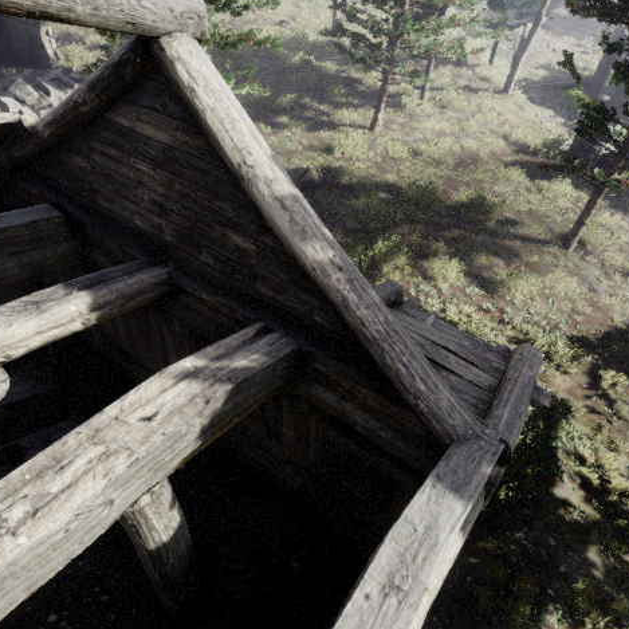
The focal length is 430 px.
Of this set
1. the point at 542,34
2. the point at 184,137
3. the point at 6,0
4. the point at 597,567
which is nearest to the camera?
the point at 6,0

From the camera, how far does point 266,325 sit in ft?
16.0

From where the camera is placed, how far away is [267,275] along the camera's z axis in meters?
4.83

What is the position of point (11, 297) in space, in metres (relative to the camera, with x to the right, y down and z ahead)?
(-6.19, -0.33, 8.99)

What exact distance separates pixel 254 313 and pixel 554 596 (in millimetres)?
6587

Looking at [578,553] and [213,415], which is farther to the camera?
[578,553]

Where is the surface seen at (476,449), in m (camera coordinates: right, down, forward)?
(1.49, 1.25, 3.82)

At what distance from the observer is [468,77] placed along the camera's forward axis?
27217 mm

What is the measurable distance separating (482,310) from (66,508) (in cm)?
1109

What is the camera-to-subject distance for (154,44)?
4456mm

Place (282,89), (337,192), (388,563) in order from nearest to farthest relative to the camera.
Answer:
1. (388,563)
2. (337,192)
3. (282,89)

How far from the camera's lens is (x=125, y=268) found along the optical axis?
5.54 metres

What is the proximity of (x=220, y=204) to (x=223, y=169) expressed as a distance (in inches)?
15.0

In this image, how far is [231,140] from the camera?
432 cm

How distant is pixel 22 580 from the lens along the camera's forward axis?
2.82m

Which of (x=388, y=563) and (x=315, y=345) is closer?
(x=388, y=563)

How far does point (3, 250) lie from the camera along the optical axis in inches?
235

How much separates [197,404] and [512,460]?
657 cm

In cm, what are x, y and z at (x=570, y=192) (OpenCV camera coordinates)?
(1072, -505, 1801)

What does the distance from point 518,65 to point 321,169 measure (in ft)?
52.3

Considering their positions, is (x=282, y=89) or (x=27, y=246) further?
(x=282, y=89)

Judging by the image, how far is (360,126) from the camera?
20880 millimetres

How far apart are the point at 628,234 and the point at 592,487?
1246 centimetres
